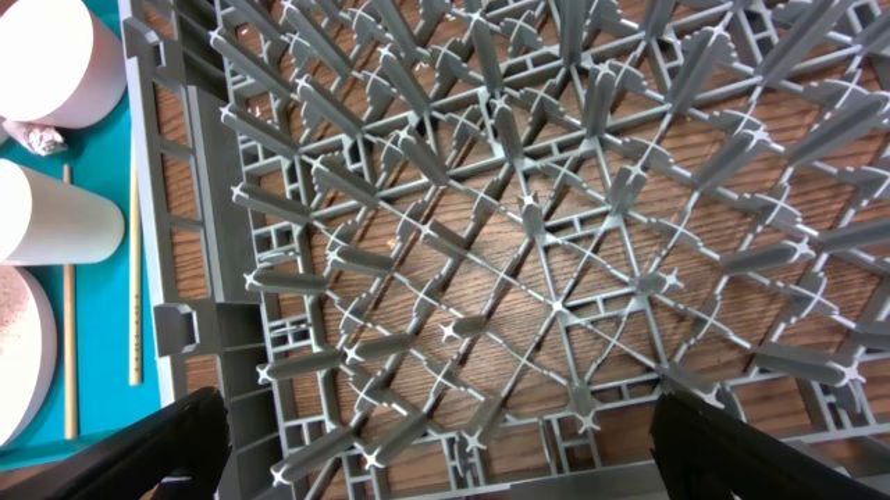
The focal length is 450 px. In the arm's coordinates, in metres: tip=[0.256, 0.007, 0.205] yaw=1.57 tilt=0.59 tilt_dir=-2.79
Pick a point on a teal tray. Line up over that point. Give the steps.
Teal tray: at (116, 403)
Going straight down, the gripper lands at: (513, 338)
Error right in the picture ~ -0.328 m
Error up in the picture ~ -0.063 m
Picture right, in the arm's axes = (cos(yaw), sin(yaw)) = (cos(1.57), sin(1.57)) = (0.001, 1.000)
Picture up, in the arm's axes = (-sin(yaw), cos(yaw)) = (-1.000, 0.001)
Move = error right * picture right + error up * picture up = -0.328 * (0.001, 1.000) + (-0.063) * (-1.000, 0.001) = (0.063, -0.328) m
Goal = tip + move = (0.256, 0.007) + (0.063, -0.328) = (0.319, -0.321) m
Length of the move = sqrt(0.063**2 + (-0.328)**2) = 0.334 m
Lined up already (within 0.02 m)? 0.334 >= 0.02, so no
